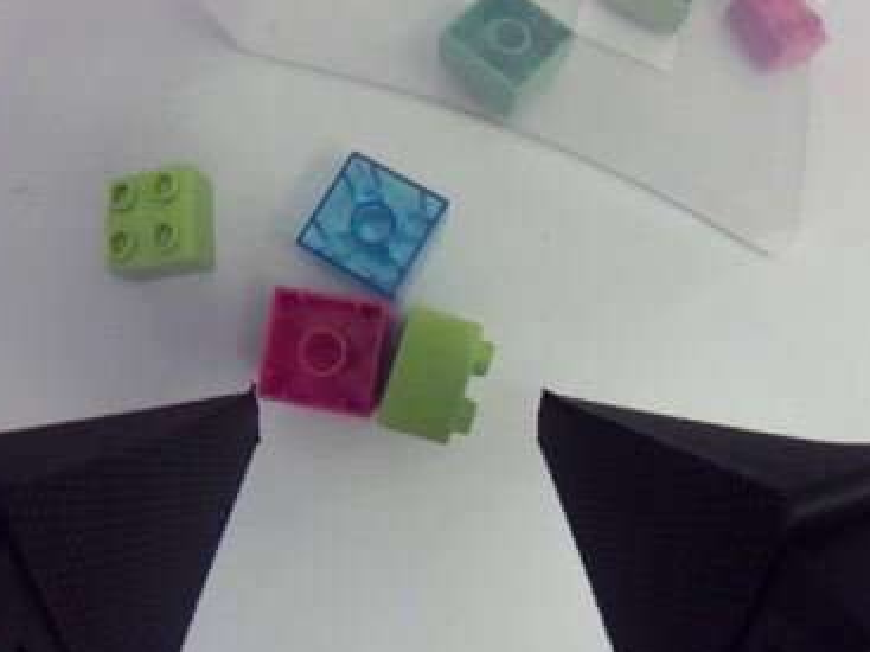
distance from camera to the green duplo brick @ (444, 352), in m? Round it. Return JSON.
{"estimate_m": 0.13}
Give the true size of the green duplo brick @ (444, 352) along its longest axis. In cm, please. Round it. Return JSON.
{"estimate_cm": 3}
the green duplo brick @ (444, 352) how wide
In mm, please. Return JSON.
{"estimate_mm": 18}
